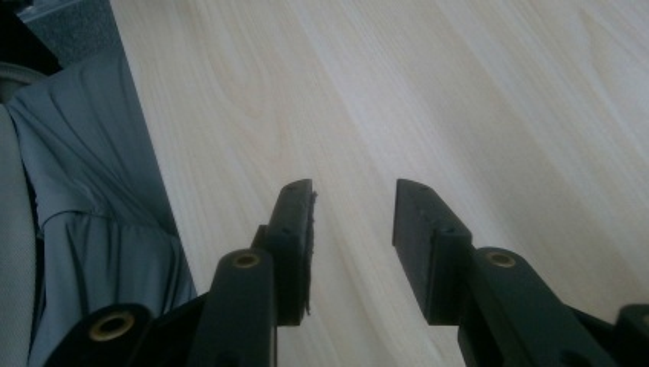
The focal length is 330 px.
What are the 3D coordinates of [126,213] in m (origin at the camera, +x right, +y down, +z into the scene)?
(-0.155, 0.024, 0.260)

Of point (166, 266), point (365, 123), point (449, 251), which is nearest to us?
point (449, 251)

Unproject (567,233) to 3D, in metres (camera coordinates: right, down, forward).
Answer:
(0.116, 0.024, 0.157)

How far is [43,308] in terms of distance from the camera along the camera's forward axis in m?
0.203

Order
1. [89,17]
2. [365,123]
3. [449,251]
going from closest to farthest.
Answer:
1. [449,251]
2. [365,123]
3. [89,17]

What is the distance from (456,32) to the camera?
196 mm

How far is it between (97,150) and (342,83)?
213 millimetres

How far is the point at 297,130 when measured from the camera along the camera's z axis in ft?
0.613

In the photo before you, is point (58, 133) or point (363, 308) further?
point (58, 133)

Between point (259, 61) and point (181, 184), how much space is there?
0.087 meters

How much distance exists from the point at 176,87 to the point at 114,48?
168mm

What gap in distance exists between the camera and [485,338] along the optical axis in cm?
6.3

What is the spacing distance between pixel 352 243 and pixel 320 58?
11.2cm

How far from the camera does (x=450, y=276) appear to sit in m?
0.074

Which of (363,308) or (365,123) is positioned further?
(365,123)

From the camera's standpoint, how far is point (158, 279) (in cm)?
24.5

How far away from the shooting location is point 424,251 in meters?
0.078

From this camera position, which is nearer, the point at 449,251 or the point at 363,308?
the point at 449,251

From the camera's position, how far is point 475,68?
0.188 meters

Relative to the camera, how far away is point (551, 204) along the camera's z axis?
0.162m

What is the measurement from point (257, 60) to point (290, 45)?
0.072 feet

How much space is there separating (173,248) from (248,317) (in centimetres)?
23.6

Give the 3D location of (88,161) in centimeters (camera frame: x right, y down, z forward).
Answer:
(-19.0, -1.8, 26.6)
